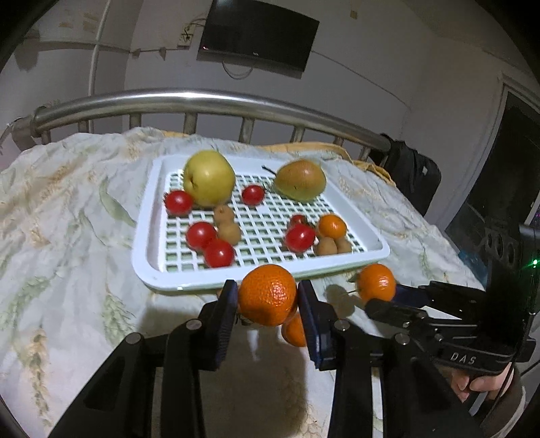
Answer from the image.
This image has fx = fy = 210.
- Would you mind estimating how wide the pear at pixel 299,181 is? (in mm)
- around 81 millimeters
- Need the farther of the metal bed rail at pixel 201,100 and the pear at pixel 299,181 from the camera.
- the metal bed rail
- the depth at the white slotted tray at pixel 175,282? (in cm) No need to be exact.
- around 15 centimeters
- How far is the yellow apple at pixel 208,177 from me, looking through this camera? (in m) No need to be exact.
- around 0.22 meters
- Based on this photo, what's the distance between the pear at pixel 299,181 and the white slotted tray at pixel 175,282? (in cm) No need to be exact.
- around 23 centimeters
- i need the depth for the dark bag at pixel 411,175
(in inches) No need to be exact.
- around 26 inches
